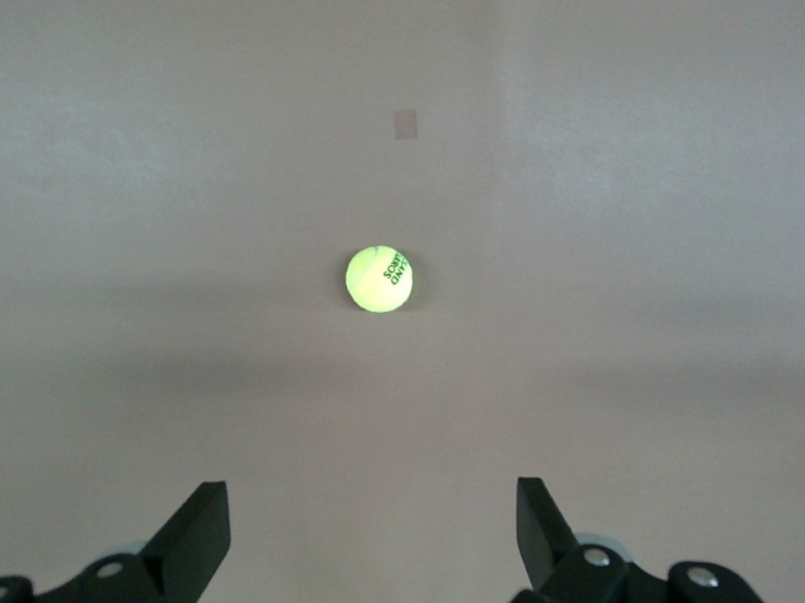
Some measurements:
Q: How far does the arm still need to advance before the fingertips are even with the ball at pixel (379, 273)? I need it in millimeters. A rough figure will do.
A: Around 334 mm.
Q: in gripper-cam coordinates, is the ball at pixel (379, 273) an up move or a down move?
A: Up.
